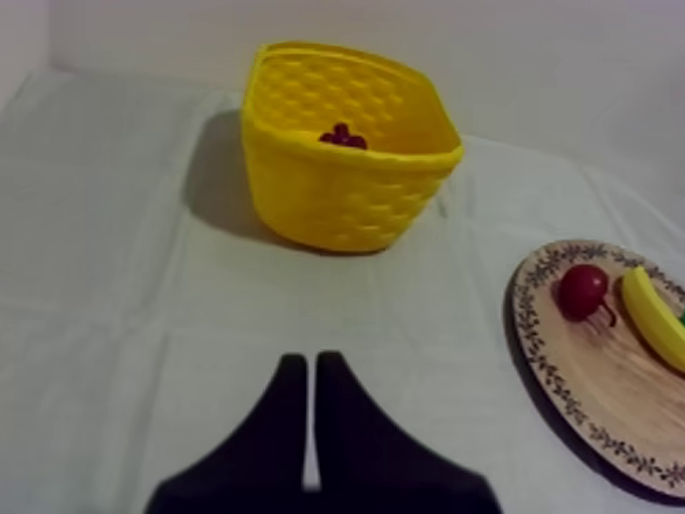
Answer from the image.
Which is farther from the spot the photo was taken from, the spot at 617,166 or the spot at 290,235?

The spot at 617,166.

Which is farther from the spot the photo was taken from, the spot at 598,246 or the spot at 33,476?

The spot at 598,246.

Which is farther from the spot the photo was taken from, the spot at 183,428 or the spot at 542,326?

The spot at 542,326.

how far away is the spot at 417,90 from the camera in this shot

560 mm.

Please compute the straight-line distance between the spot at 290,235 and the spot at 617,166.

602 mm.

